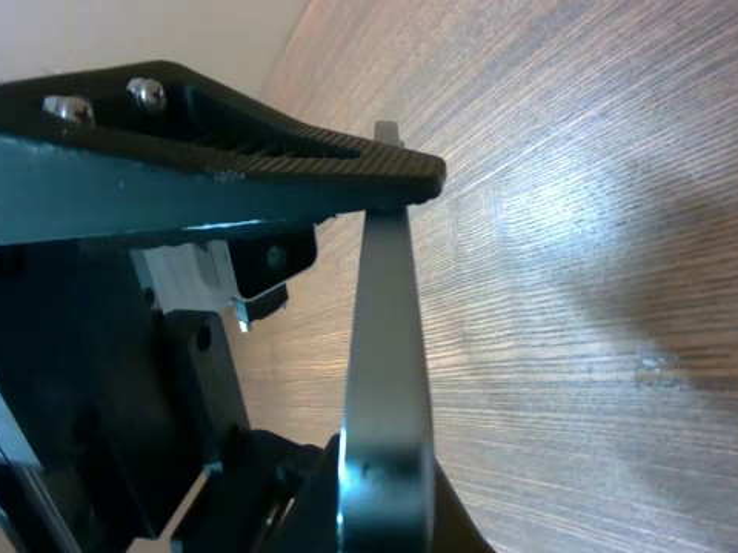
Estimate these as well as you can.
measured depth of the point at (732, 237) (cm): 15.6
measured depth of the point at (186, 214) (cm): 7.5
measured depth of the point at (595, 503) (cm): 19.7
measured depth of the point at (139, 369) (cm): 12.9
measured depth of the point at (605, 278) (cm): 19.7
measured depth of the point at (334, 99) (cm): 45.8
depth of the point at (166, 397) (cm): 14.1
